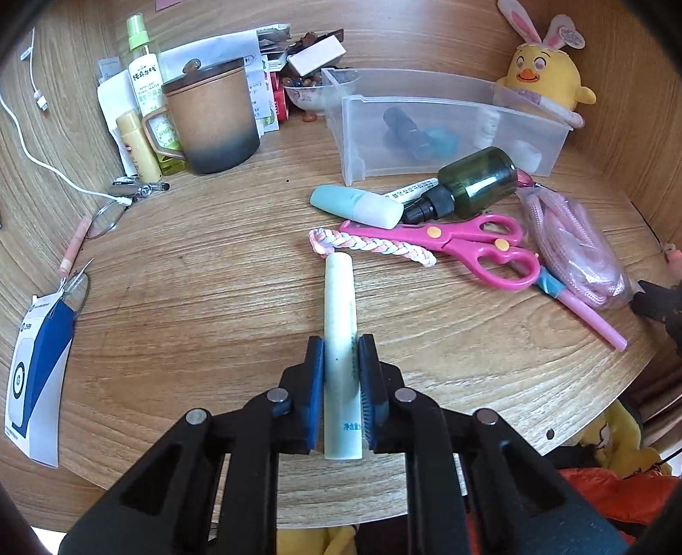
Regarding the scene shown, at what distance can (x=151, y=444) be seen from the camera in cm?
9.6

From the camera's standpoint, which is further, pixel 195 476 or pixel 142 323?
pixel 142 323

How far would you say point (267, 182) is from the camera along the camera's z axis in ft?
0.75

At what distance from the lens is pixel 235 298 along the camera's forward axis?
0.15 m

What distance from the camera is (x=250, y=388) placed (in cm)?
12.0

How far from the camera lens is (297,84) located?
0.918 feet

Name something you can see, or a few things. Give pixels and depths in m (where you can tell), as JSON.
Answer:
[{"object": "clear plastic bin", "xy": [451, 126]}, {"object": "tabletop", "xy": [203, 274], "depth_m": 0.166}]

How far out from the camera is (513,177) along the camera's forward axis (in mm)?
156

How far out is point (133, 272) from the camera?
172 mm

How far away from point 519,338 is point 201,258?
0.703 feet

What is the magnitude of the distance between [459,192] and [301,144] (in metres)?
0.19

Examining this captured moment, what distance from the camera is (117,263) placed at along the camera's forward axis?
180 millimetres

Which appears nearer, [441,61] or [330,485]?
[330,485]

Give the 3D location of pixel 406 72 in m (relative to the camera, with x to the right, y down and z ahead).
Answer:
(0.082, -0.259, 0.257)

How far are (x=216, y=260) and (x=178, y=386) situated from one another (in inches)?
3.55

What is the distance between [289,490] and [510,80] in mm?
579

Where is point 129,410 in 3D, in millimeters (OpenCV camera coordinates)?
(-125, 79, 107)

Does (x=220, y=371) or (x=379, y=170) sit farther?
(x=379, y=170)
